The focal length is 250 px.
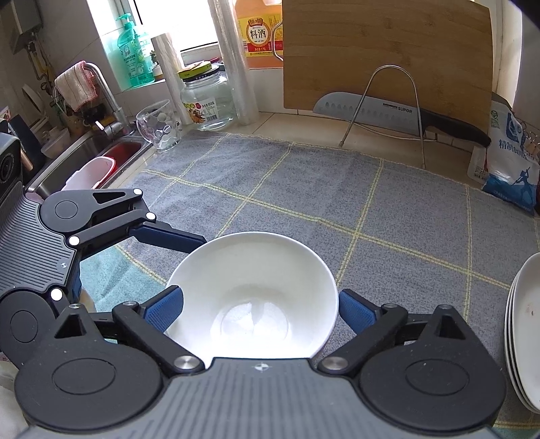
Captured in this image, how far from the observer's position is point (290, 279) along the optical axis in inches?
6.48

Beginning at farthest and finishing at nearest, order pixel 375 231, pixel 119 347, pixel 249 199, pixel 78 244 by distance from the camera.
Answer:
pixel 249 199 > pixel 375 231 > pixel 78 244 > pixel 119 347

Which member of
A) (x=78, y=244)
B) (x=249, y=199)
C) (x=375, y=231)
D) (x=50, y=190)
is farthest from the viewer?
(x=50, y=190)

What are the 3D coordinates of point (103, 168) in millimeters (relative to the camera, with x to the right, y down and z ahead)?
(-434, -175, 578)

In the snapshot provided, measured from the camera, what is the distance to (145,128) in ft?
1.491

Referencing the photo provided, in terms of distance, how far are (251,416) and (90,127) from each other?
3.867 feet

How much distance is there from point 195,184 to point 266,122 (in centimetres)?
22.1

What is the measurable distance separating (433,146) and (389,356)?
457 mm

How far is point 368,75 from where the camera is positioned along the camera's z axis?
30.7 centimetres

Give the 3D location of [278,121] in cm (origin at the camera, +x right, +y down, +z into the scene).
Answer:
(3.7, -23.0, 49.2)

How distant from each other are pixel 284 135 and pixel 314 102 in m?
0.092

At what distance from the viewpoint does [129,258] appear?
0.316 metres

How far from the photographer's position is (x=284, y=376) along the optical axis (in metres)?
0.050

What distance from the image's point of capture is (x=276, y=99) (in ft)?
1.627

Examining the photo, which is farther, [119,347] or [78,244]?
[78,244]

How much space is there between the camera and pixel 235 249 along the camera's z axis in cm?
17.2

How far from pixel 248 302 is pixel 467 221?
0.987 feet

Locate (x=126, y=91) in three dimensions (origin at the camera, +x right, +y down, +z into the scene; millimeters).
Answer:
(-478, -496, 696)

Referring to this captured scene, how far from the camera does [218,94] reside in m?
0.463

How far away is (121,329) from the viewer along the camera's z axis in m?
0.075

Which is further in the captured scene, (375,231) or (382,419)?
(375,231)

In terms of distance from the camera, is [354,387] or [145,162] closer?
[354,387]

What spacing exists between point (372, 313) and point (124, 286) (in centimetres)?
29.8
